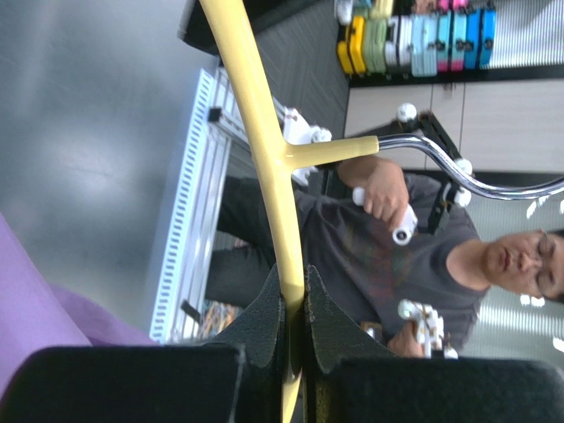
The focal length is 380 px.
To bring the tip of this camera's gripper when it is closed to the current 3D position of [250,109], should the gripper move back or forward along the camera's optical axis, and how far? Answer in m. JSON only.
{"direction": "back", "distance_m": 0.064}

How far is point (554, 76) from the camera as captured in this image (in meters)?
3.35

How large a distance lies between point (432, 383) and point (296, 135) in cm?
92.0

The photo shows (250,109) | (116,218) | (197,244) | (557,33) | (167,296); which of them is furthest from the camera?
(557,33)

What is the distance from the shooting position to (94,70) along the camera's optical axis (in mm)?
492

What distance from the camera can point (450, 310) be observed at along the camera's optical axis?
920 mm

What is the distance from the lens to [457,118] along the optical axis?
11.935 ft

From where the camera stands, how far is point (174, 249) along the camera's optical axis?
25.84 inches

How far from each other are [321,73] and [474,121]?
1.56 meters

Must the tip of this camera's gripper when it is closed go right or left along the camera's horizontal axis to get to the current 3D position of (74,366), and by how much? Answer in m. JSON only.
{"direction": "left", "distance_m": 0.023}

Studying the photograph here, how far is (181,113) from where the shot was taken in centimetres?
64.3

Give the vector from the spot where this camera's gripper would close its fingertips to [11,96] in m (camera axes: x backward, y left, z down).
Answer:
(-0.259, 0.288, -0.141)

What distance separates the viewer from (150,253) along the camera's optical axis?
0.61m

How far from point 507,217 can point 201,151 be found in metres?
3.47

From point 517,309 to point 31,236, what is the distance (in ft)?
11.44

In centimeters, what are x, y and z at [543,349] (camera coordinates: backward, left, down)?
(-291.0, -208.6, 110.3)

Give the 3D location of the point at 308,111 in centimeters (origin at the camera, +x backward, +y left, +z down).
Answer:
(-320.2, -22.3, -83.5)

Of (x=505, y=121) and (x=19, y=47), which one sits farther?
(x=505, y=121)

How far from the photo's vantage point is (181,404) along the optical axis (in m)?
0.03

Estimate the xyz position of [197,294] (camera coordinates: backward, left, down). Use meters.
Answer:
(-0.719, 0.158, 0.156)

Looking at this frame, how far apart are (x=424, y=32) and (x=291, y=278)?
4008 millimetres

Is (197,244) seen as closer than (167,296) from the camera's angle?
No

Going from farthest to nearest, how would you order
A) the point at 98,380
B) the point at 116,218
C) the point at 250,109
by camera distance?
1. the point at 116,218
2. the point at 250,109
3. the point at 98,380

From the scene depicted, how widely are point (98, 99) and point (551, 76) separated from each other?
4.09 m

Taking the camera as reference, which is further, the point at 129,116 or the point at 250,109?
the point at 129,116

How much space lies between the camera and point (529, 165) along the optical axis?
3.32 meters

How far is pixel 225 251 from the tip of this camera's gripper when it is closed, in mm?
857
